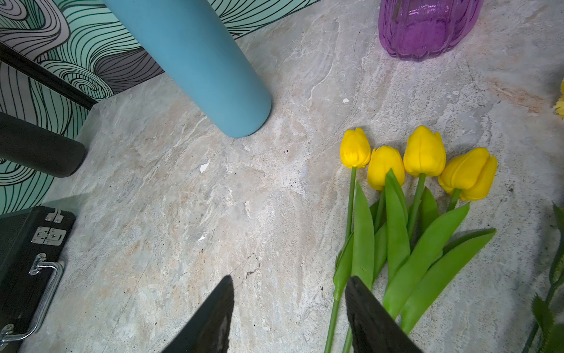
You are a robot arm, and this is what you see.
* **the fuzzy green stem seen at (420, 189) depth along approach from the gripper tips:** 4.0 in
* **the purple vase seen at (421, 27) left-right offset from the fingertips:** 6.0 in right
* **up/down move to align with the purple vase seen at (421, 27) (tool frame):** 5.0 in up
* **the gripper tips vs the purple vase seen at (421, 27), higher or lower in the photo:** lower
